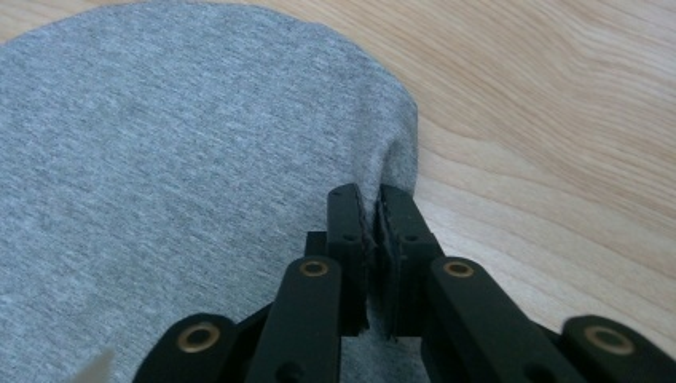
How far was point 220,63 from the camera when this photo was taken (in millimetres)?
124

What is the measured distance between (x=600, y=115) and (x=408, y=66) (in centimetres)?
6.8

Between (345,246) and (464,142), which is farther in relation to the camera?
(464,142)

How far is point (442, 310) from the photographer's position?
62mm

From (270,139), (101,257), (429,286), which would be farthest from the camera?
(270,139)

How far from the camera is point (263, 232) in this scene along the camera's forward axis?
9.2 centimetres

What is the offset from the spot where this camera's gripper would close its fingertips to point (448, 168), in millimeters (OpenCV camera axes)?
(29, -14, 4)

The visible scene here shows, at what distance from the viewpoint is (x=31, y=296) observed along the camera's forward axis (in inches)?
3.54

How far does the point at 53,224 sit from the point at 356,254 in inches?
3.27

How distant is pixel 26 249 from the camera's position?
0.092 metres

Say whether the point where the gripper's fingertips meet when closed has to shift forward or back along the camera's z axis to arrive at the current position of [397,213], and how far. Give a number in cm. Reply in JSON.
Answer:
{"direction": "back", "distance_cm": 2.8}

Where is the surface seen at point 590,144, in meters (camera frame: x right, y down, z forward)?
(0.086, -0.016, 0.116)

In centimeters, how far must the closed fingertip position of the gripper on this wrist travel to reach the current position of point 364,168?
2.2

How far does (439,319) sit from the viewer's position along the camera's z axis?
68mm

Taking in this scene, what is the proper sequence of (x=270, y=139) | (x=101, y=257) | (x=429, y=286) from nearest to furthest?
(x=429, y=286)
(x=101, y=257)
(x=270, y=139)

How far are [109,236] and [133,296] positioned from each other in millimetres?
17

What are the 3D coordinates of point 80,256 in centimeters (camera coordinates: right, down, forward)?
(-6.8, 1.7, 9.2)

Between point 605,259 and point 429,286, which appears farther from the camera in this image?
point 605,259

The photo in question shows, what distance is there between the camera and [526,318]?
5.5cm

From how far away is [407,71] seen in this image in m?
0.125

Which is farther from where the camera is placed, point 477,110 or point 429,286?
point 477,110

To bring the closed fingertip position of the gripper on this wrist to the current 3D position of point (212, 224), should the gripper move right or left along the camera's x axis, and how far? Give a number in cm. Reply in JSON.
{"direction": "left", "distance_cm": 4.9}

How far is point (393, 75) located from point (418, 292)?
74mm

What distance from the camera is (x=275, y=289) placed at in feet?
0.293

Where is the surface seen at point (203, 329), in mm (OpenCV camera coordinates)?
(-23, 23, 58)

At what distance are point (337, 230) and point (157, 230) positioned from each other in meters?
0.053

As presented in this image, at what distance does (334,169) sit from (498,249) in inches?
2.34
